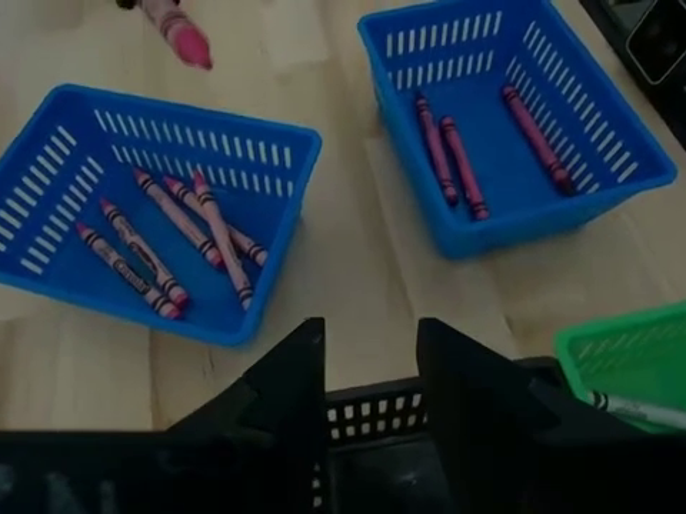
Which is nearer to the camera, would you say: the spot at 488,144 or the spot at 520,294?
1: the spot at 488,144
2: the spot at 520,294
2
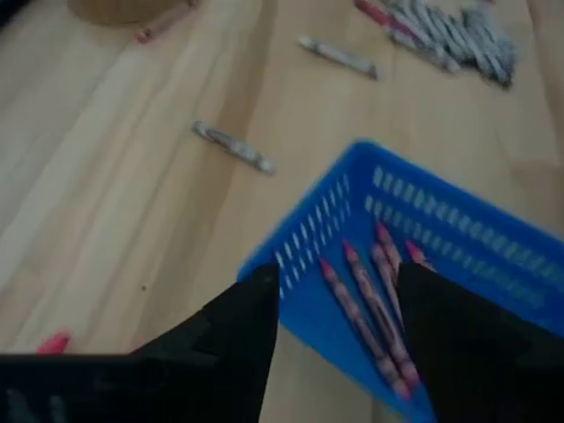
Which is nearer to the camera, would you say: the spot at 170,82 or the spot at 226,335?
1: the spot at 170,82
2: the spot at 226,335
2
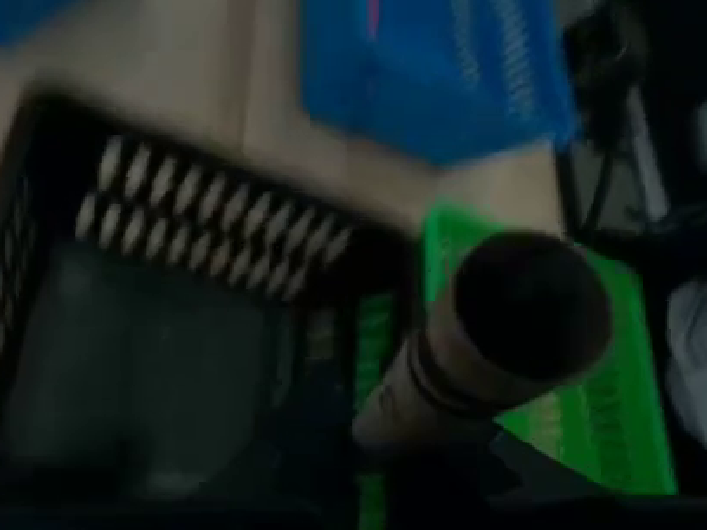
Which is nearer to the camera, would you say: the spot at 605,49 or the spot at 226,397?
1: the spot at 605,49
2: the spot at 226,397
2
